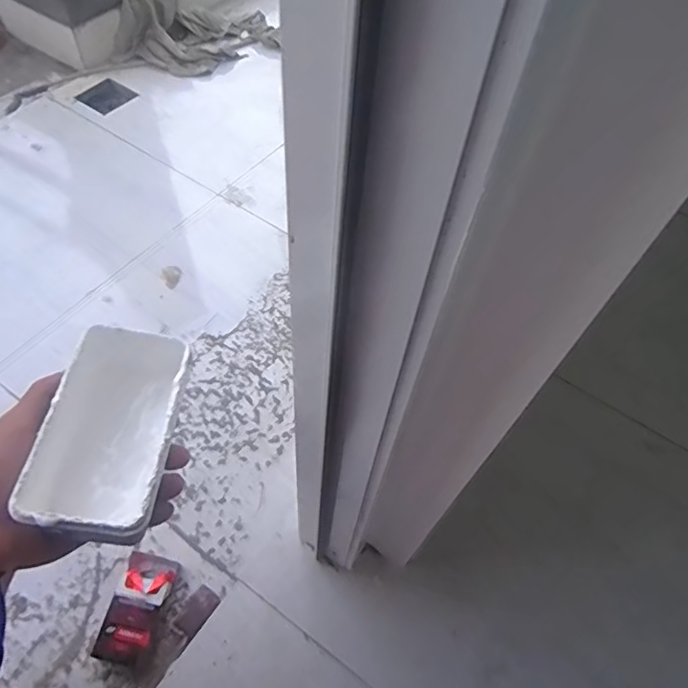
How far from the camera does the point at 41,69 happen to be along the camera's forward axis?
1254 mm

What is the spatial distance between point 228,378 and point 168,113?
65.9cm

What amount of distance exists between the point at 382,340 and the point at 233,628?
1.638 ft

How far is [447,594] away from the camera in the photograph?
638 millimetres

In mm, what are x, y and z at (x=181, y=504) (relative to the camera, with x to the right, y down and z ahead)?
(-212, 209, 695)

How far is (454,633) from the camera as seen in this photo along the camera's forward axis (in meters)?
0.612

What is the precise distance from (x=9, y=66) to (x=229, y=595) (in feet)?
4.193

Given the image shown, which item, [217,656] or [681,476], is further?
[681,476]

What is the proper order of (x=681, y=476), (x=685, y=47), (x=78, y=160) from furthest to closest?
(x=78, y=160) > (x=681, y=476) > (x=685, y=47)

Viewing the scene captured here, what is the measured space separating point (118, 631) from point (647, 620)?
616mm

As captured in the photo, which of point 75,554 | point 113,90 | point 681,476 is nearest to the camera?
point 75,554

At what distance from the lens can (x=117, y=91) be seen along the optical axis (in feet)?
3.988

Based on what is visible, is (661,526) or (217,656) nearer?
(217,656)

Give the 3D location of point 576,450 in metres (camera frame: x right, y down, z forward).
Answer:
(0.324, 0.148, 0.746)

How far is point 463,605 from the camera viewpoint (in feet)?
2.063

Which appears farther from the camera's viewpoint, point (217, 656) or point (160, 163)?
point (160, 163)

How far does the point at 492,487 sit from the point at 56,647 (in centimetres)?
54.9

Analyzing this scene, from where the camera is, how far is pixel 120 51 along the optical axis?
1.248 m

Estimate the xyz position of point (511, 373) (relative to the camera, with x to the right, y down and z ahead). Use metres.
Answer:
(0.087, 0.016, 0.277)

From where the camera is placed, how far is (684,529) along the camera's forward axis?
699 millimetres

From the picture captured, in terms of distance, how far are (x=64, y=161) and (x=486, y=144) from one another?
3.767ft

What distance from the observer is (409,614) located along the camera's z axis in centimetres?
62.9

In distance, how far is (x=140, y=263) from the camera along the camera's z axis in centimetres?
91.4
